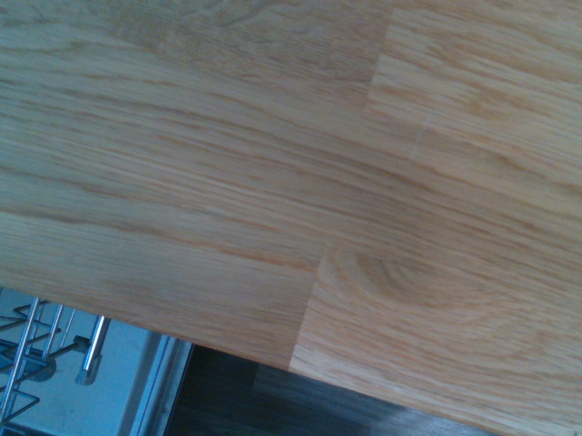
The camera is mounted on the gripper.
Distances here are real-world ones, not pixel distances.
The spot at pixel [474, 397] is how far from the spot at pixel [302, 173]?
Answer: 9.7 cm.
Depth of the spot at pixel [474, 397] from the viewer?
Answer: 19.1 cm.
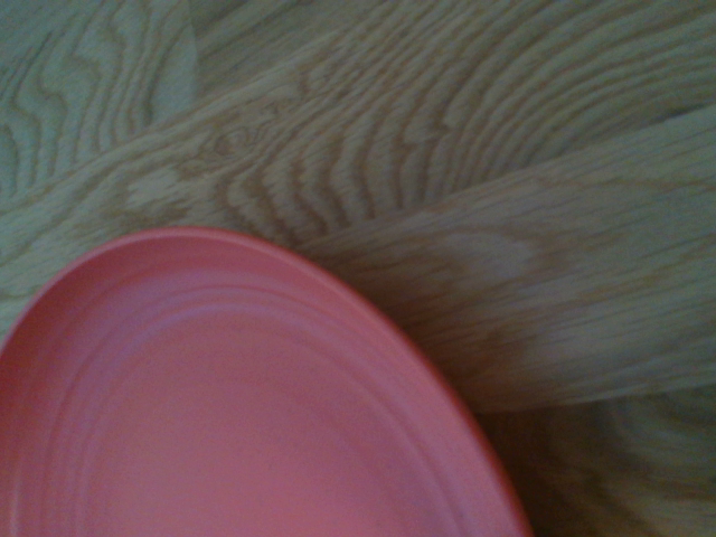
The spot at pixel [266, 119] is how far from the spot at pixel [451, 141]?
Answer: 5.5 cm.
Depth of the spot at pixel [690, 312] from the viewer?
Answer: 13.3 cm.
